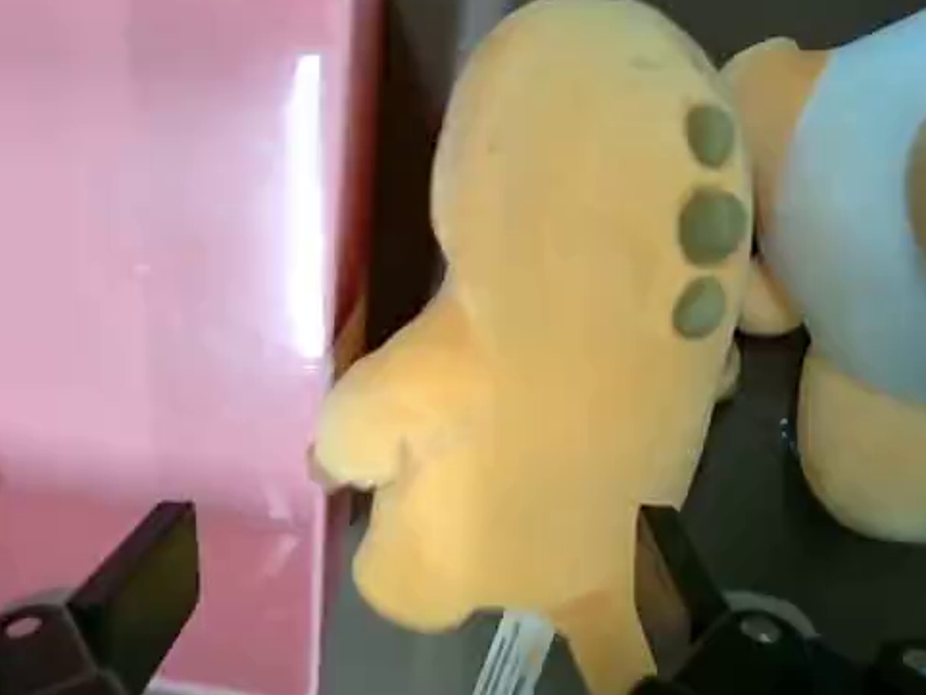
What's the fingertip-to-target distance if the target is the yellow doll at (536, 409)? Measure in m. Around 0.090 metres, I'd say.
